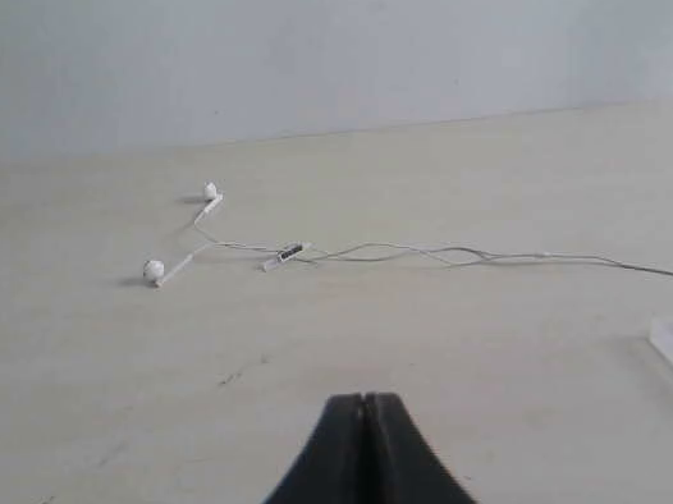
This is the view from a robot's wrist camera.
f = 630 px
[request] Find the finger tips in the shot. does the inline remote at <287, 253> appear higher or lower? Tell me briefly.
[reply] The inline remote at <287, 253> is higher in the shot.
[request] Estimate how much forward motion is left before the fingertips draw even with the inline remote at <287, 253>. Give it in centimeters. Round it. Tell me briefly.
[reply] 36 centimetres forward.
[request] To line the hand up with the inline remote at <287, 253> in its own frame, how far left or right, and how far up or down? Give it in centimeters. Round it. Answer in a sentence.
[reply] Move 5 centimetres to the left and 8 centimetres down.
